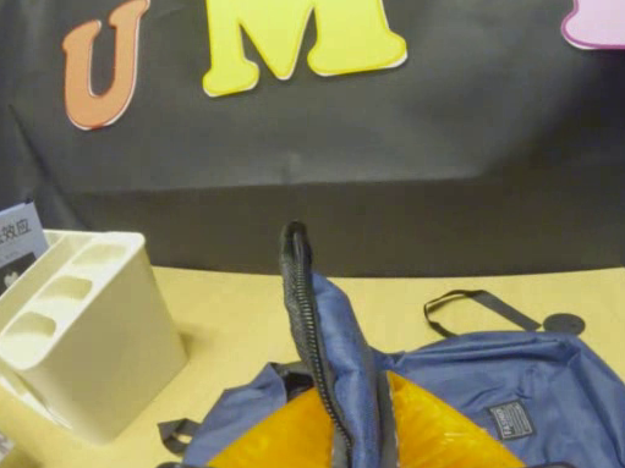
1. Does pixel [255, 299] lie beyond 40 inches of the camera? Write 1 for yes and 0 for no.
0
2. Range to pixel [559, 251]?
Approx. 19.4 inches.
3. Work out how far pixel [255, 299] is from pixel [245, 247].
Approx. 4.6 inches.
